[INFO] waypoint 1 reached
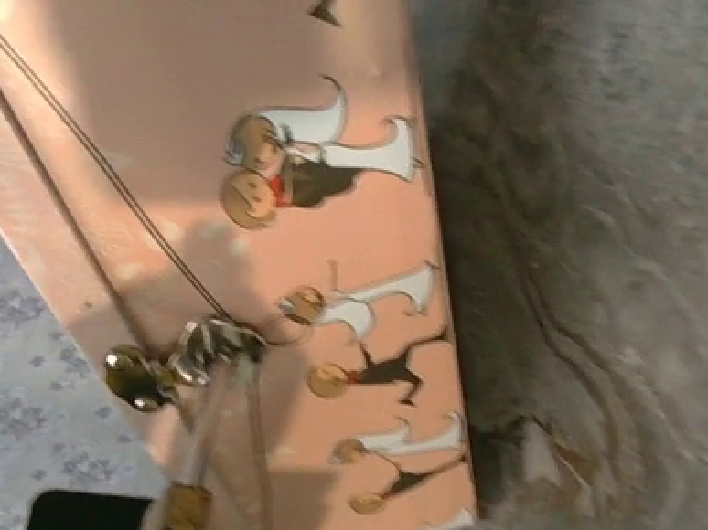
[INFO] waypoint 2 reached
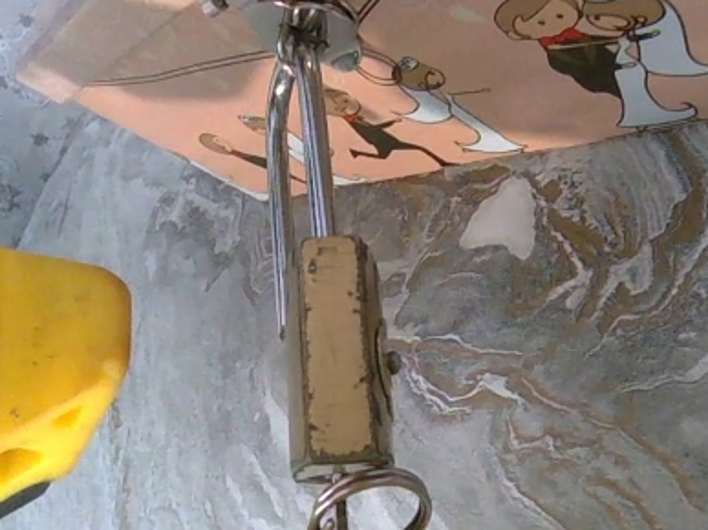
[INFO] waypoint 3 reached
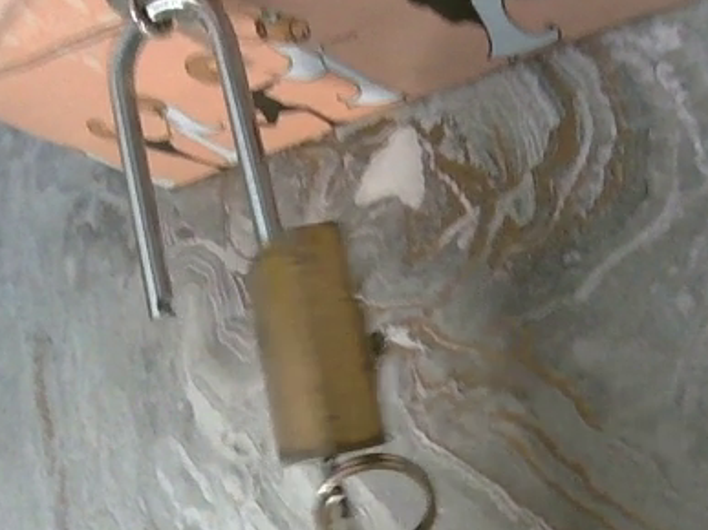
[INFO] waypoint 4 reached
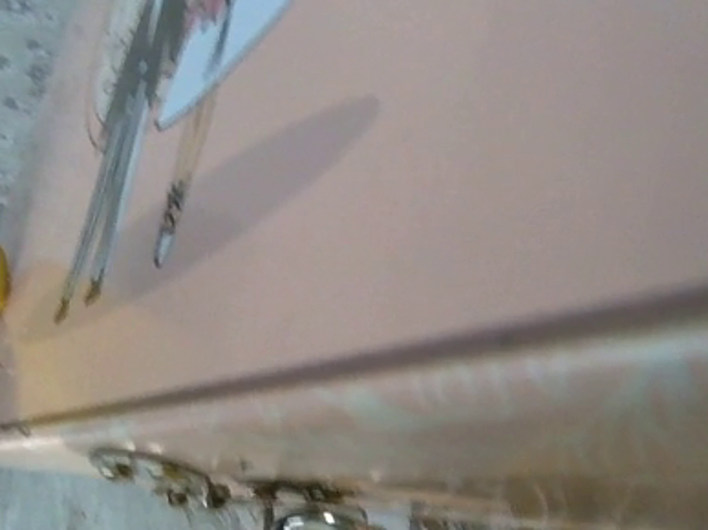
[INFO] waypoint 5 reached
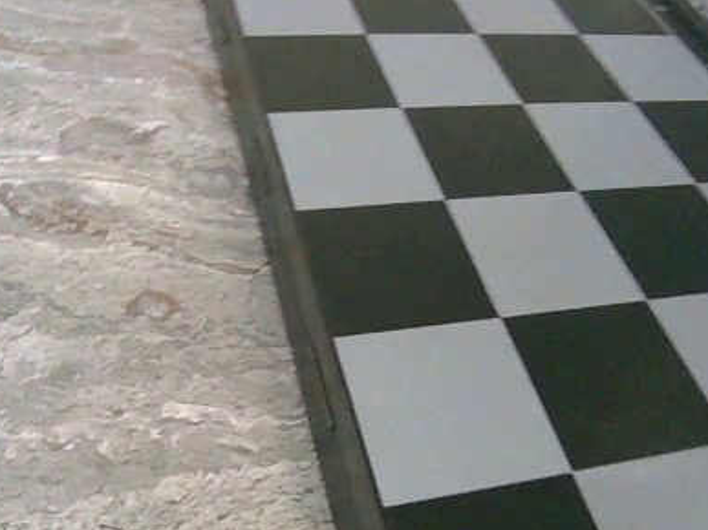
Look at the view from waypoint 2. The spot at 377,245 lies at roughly 0.185 m from the camera.
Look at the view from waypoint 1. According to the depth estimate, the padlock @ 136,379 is 0.166 m from the camera.
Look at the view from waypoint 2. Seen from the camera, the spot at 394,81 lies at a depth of 0.138 m.
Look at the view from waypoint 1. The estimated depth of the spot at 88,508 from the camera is 0.209 m.
